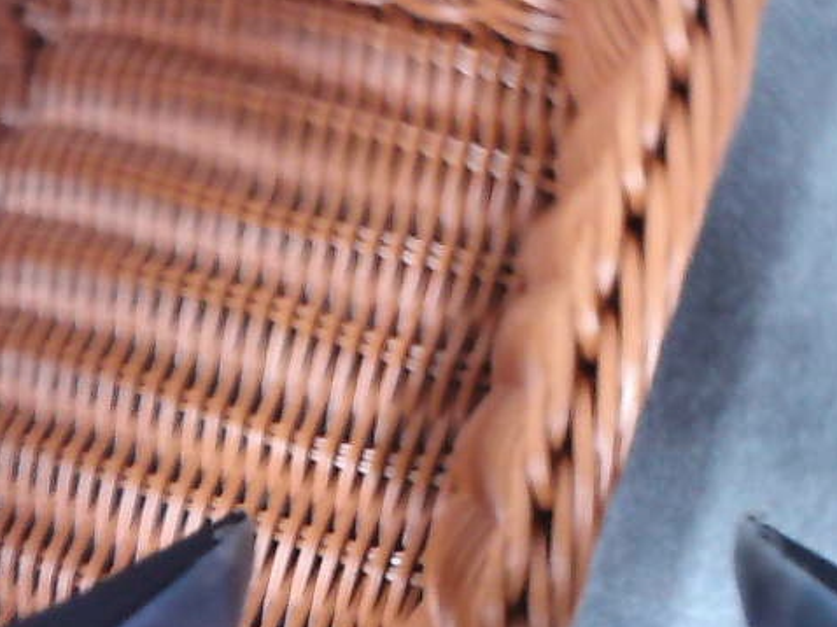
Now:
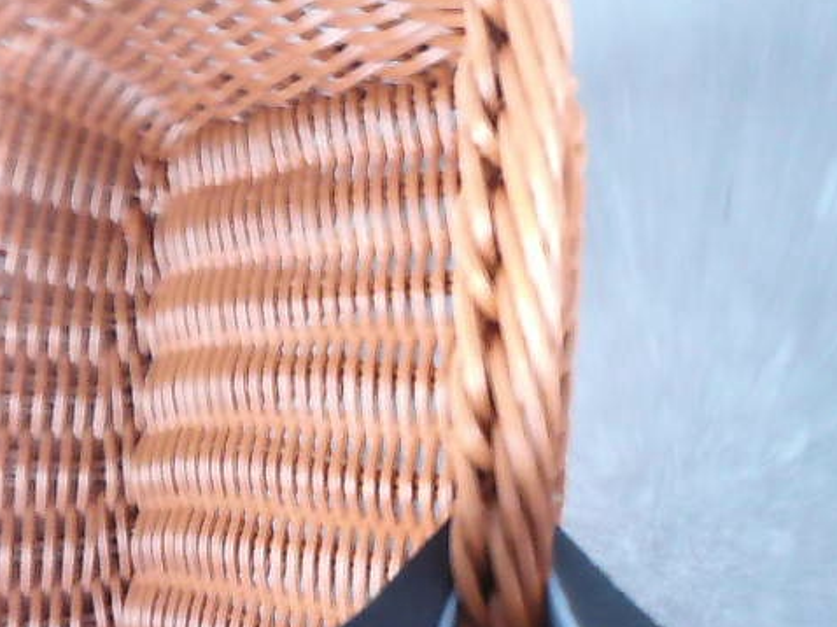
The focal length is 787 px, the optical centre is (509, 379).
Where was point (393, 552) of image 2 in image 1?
moved
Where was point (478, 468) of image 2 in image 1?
moved
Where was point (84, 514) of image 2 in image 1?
out of view
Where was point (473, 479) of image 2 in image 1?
moved
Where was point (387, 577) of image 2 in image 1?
moved
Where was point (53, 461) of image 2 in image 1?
out of view
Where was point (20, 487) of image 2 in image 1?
out of view
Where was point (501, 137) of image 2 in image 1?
moved
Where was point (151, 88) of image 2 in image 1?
out of view
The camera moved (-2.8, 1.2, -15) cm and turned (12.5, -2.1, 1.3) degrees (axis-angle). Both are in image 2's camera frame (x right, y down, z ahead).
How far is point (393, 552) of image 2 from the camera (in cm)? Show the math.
Match in image 1: it moved, so can't triangulate
Depth ~ 11.2 cm
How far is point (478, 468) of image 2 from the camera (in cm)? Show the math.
Match in image 1: it moved, so can't triangulate
Depth ~ 10.0 cm
